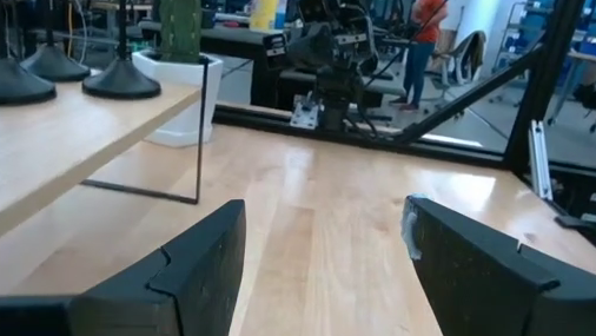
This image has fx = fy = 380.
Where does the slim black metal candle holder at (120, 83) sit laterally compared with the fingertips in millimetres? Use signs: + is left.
157
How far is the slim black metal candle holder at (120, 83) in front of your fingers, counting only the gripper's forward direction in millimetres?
236
